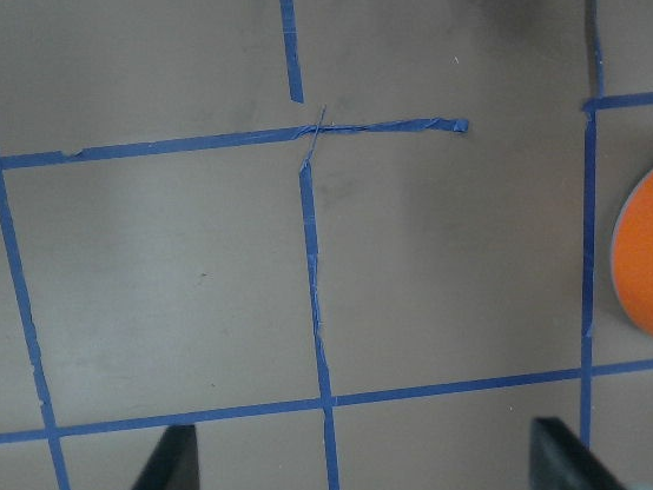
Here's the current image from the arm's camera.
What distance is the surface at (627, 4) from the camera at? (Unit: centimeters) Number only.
42.6
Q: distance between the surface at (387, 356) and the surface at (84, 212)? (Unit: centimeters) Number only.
27.7
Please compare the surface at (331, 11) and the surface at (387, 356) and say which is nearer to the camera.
surface at (331, 11)
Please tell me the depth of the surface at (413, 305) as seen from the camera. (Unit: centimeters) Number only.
46.7
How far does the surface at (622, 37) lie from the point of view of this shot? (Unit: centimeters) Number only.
43.1
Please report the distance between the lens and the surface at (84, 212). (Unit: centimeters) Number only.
43.3
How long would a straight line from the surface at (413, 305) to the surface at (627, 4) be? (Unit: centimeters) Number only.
29.2
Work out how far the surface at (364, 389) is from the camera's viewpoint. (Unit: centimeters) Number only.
48.1
